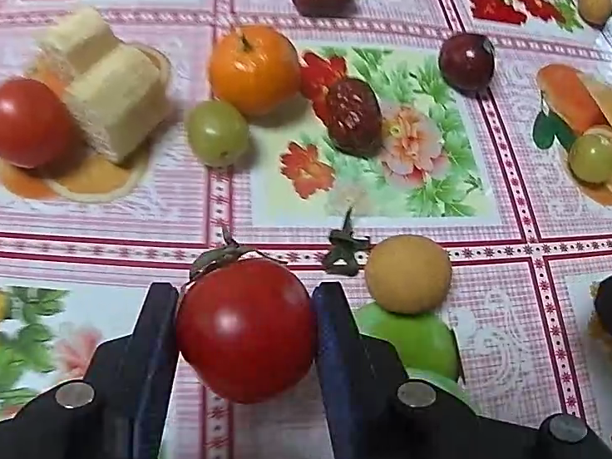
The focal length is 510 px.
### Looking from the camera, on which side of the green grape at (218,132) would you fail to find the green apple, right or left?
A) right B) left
B) left

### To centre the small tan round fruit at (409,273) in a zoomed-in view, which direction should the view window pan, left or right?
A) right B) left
A) right

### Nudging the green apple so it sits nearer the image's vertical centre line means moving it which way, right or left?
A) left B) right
A) left

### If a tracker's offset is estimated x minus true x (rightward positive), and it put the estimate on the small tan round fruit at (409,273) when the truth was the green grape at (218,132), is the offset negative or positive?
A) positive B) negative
A) positive

